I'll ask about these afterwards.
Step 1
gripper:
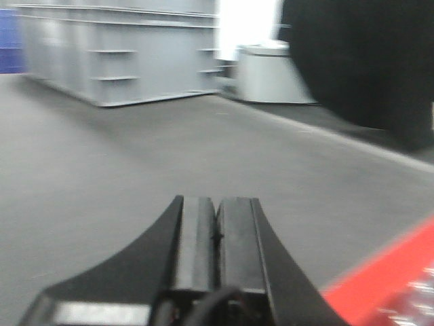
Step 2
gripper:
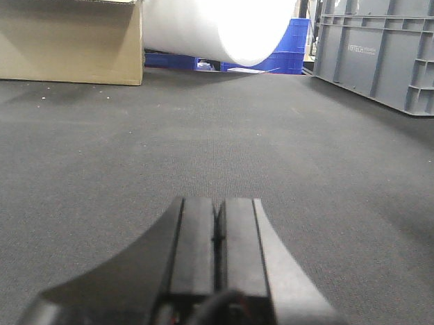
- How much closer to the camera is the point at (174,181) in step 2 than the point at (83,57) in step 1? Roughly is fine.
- 34 centimeters.
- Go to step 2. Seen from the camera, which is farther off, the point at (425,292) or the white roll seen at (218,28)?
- The white roll seen at (218,28).
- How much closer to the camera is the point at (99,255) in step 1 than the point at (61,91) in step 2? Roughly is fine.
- 56 centimeters.
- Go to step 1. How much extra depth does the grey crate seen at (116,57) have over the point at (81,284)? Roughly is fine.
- About 74 centimeters.
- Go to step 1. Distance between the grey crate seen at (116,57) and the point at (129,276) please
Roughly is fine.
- About 80 centimeters.
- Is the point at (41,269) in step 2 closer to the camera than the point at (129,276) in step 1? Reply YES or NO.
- NO.
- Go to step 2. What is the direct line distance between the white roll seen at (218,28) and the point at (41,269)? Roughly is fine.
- About 89 centimeters.
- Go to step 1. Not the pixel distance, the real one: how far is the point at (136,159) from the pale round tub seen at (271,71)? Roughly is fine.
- About 52 centimeters.
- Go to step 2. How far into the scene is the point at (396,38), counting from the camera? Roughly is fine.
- About 86 centimeters.
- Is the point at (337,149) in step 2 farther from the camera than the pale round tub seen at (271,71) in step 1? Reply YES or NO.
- NO.
